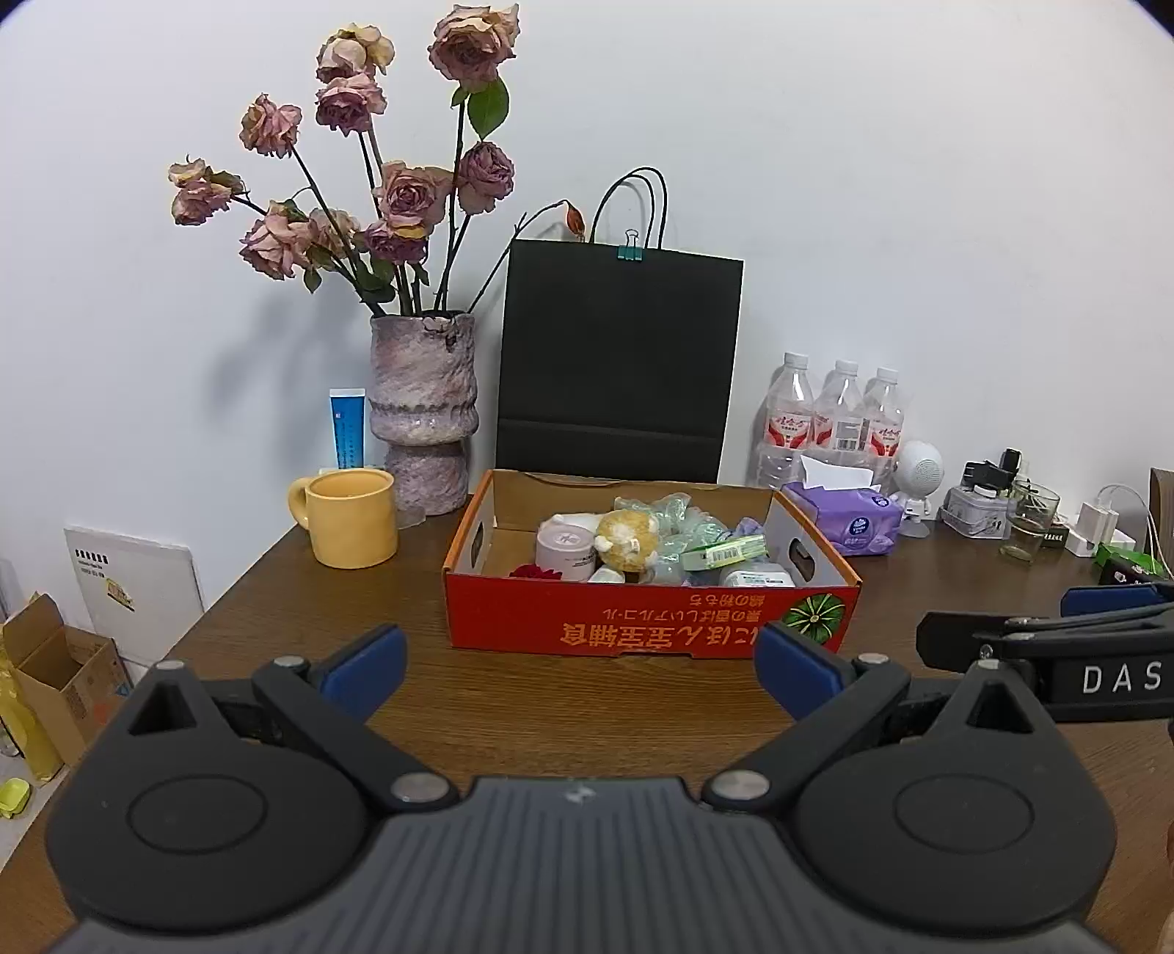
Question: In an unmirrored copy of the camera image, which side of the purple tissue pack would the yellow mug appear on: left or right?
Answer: Left

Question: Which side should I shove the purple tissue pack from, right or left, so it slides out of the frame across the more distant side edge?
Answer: Right

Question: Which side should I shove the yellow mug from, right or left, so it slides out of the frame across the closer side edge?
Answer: Right

